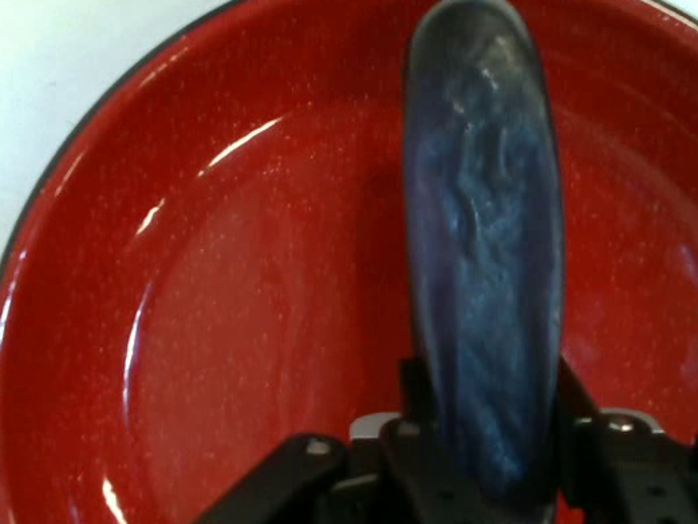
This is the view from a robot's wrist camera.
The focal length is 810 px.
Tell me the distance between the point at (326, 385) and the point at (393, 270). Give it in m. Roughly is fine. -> ~0.04 m
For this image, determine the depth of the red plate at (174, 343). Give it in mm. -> ~251 mm
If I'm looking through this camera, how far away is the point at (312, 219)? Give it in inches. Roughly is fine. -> ~10 in
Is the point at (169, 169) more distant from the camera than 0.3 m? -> no
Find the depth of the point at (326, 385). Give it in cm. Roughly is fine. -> ~24 cm
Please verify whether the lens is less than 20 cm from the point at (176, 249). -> no
